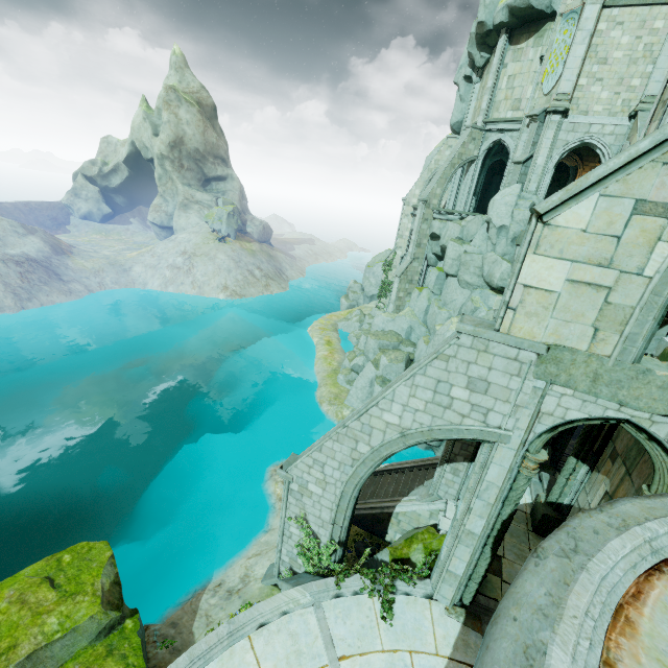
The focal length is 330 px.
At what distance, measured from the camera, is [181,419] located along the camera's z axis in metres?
29.0

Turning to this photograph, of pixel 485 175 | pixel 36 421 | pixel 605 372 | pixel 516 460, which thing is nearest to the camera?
pixel 605 372

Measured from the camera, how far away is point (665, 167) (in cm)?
492

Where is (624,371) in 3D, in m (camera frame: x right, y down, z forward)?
(5.04, 0.64, 5.79)

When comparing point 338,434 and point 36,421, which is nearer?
point 338,434

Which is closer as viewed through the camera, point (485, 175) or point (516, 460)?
point (516, 460)

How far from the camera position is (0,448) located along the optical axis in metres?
25.3

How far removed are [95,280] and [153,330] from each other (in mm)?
11746

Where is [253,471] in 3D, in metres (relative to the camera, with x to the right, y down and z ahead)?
(-4.65, 7.89, 19.20)

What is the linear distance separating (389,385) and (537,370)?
10.9 ft

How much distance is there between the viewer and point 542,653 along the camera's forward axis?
1453mm

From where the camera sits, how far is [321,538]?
10367mm

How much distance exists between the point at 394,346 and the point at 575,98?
1899 cm

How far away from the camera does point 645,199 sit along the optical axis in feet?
16.8

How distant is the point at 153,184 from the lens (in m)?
69.1

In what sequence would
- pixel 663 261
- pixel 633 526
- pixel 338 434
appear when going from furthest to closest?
pixel 338 434 > pixel 663 261 > pixel 633 526

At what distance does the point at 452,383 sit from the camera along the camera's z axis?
720 cm

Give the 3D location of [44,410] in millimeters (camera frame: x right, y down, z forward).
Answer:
(-24593, 6514, 28359)

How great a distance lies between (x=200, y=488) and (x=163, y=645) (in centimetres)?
832

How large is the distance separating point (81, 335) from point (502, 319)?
4029cm

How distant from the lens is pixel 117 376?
32875 mm

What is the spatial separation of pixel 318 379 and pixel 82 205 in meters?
59.5

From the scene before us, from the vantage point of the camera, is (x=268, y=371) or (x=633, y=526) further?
(x=268, y=371)
